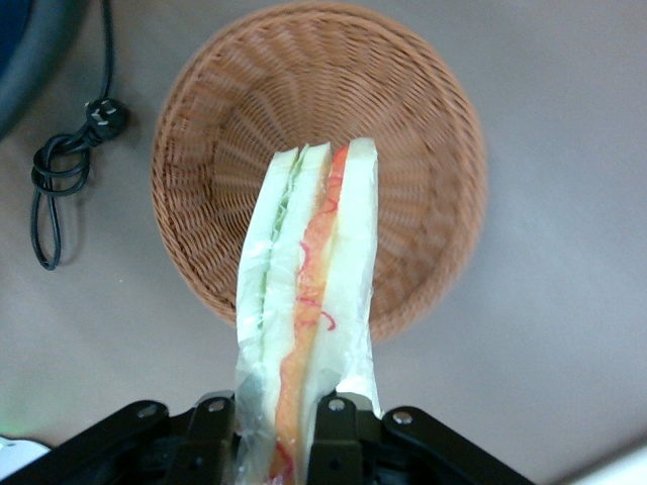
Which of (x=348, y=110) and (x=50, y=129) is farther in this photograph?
(x=50, y=129)

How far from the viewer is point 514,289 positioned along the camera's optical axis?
360mm

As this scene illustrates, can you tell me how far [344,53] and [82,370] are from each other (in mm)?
493

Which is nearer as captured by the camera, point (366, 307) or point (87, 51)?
point (366, 307)

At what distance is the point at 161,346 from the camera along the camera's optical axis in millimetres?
466

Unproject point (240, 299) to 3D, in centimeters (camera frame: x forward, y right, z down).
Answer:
(14.8, -3.3, 2.0)

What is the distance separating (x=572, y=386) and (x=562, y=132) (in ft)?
0.761

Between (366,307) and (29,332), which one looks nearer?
(366,307)

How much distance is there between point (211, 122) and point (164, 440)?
1.076 ft

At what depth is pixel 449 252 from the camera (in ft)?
1.037

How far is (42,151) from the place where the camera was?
16.72 inches

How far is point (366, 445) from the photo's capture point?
4.18 inches

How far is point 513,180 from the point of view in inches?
13.47

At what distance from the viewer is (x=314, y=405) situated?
0.122 m

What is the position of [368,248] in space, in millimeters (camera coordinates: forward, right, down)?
(153, 16, 0)

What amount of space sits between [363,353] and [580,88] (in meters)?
0.312

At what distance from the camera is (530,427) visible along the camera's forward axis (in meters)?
0.382

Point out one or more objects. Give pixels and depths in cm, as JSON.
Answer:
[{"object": "sandwich", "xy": [309, 294], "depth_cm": 14.2}, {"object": "basket", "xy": [222, 132], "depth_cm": 38.5}]
